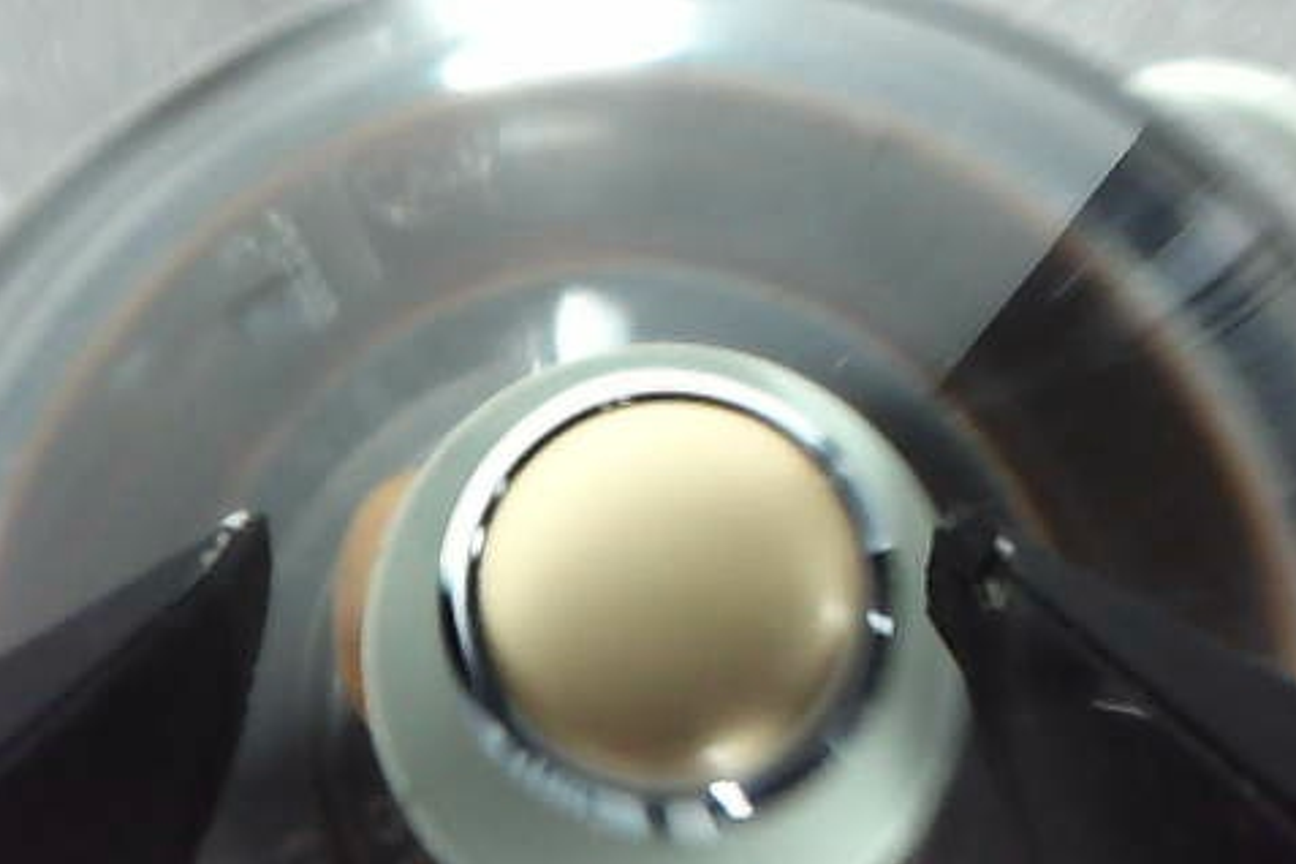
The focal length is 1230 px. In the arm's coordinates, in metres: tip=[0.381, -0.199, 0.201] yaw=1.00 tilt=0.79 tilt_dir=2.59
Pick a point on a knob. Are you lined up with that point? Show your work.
Knob: at (672, 604)
Spot straight below the gripper: (606, 552)
Gap right in the picture ≈ 0.007 m
Gap up in the picture ≈ -0.006 m
Picture right, in the arm's axes = (cos(yaw), sin(yaw)) = (cos(1.00), sin(1.00)) = (0.540, 0.841)
Picture up, in the arm's axes = (-sin(yaw), cos(yaw)) = (-0.841, 0.540)
Move = gap right * picture right + gap up * picture up = 0.007 * (0.540, 0.841) + (-0.006) * (-0.841, 0.540) = (0.009, 0.003) m
New position = tip + move = (0.381, -0.199) + (0.009, 0.003) = (0.390, -0.196) m
Length of the move = sqrt(0.009^2 + 0.003^2) = 0.009 m
Lined up (within 0.02 m)? 0.009 < 0.02, so yes
